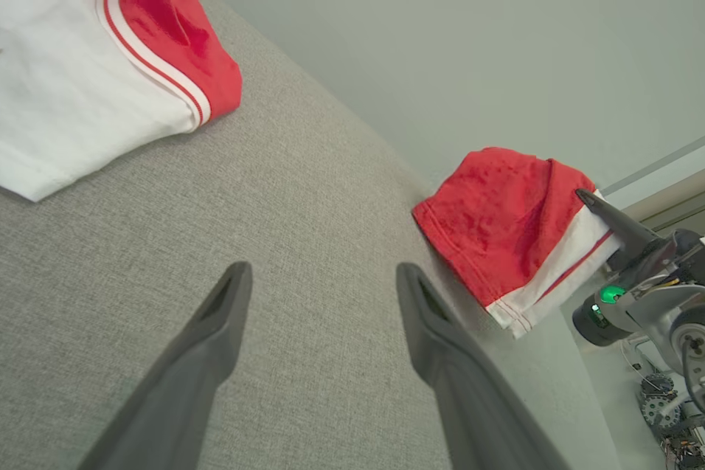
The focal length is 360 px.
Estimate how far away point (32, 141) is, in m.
0.142
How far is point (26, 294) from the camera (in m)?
0.134
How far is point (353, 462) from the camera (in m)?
0.198
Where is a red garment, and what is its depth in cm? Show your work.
Position in the image: (520, 238)
Opposite edges: (460, 163), (577, 285)
Apparent size = √((577 - 460)² + (285 - 163)²) = 169 px
True size ≈ 14.8 cm
Distance = focal length · true size / apparent size = 360 · 14.8 / 169 = 31.5 cm
